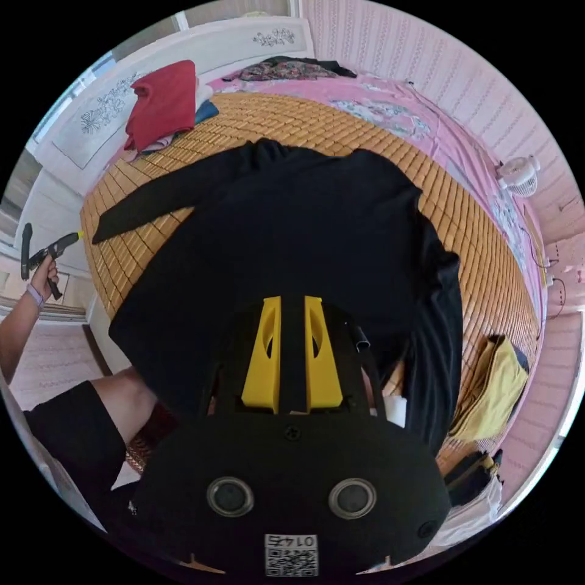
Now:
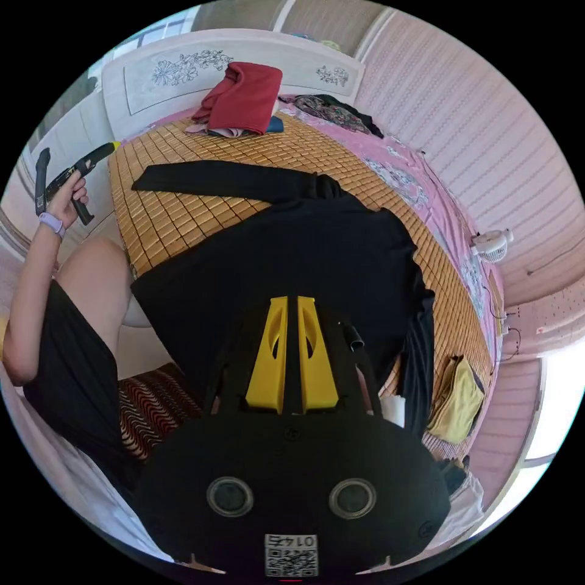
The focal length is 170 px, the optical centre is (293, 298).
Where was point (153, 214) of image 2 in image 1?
[112, 261]
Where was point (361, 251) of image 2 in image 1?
[324, 222]
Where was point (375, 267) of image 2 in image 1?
[351, 238]
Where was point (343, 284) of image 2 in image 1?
[298, 279]
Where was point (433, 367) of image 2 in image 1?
[461, 359]
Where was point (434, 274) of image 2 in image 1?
[456, 224]
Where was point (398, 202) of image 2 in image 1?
[386, 138]
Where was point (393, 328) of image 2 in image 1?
[390, 327]
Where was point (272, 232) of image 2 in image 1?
[200, 240]
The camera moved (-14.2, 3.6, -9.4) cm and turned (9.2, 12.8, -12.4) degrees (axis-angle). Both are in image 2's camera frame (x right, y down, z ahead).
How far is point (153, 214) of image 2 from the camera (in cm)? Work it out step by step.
Match in image 1: (112, 261)
Lens distortion: too large to triangulate
Depth ≈ 27.1 cm
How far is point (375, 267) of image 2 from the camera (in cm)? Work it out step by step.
Match in image 1: (351, 238)
Lens distortion: too large to triangulate
Depth ≈ 35.8 cm
